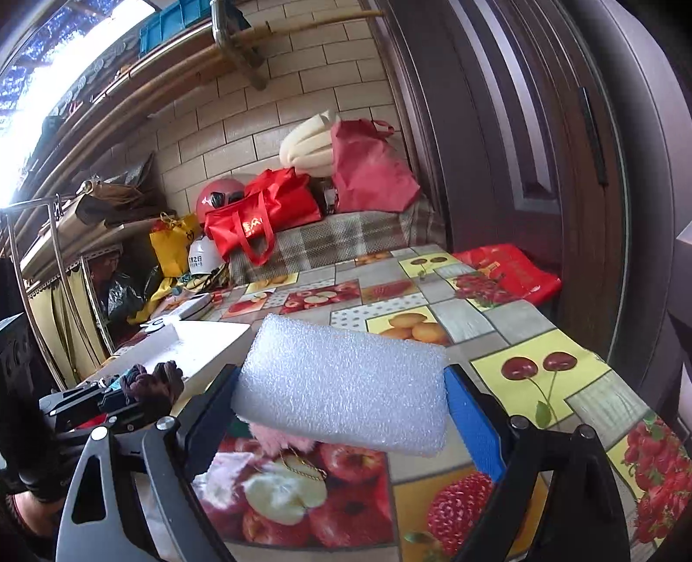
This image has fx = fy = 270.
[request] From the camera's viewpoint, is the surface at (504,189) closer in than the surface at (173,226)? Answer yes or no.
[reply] yes
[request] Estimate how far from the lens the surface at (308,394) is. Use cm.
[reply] 10.2 centimetres
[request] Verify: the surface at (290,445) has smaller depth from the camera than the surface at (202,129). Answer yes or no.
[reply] yes
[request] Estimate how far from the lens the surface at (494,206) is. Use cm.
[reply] 77.3 centimetres
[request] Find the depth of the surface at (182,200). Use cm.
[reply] 114.5 centimetres
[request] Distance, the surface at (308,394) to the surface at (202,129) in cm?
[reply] 142.5 centimetres
